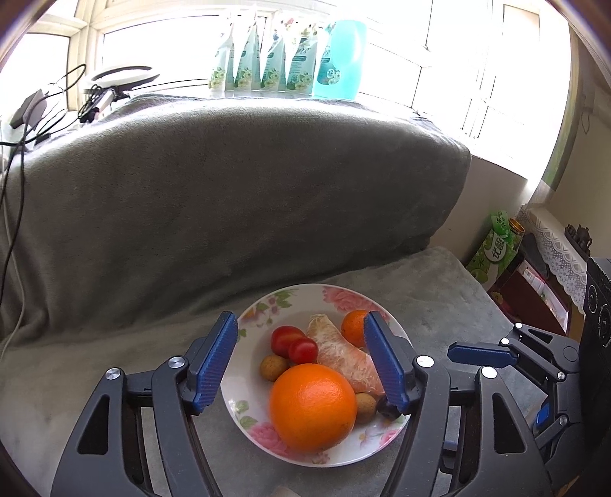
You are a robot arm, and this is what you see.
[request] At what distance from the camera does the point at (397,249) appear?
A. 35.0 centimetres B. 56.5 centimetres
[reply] A
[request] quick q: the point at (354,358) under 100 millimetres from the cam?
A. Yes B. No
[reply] B
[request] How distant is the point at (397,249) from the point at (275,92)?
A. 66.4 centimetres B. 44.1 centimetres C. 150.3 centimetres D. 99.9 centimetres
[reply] B
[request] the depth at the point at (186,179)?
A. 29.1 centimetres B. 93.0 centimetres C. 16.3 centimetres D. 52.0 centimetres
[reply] C
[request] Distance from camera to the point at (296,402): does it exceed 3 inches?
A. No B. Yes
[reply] B
